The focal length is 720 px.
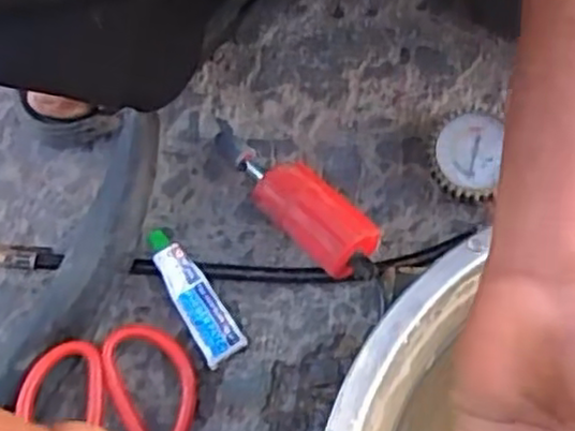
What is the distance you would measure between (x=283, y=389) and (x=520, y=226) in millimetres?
279

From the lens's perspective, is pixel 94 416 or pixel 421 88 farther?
pixel 421 88

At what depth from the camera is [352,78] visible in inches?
22.85

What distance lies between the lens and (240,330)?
524mm

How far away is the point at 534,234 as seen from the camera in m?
0.266

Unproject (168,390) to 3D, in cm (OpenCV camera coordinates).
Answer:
(-7.4, 11.2, 52.0)

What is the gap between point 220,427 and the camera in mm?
508

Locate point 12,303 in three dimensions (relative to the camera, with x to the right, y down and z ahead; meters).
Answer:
(-0.186, 0.057, 0.557)

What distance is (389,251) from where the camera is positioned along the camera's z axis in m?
0.535

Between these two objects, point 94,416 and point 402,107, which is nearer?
point 94,416

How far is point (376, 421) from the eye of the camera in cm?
41.9

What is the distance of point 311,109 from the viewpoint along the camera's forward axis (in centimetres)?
57.5

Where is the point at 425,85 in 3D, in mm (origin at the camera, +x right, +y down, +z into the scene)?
(113, -106, 573)

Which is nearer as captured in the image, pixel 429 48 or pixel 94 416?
pixel 94 416

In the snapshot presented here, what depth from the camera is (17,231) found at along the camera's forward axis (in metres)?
0.572

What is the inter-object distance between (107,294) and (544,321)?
33.1 cm

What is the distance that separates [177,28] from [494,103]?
0.829 feet

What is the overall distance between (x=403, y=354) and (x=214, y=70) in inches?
11.56

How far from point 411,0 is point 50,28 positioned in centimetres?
31.1

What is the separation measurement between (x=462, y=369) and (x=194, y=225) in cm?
31.7

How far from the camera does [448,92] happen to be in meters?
0.568
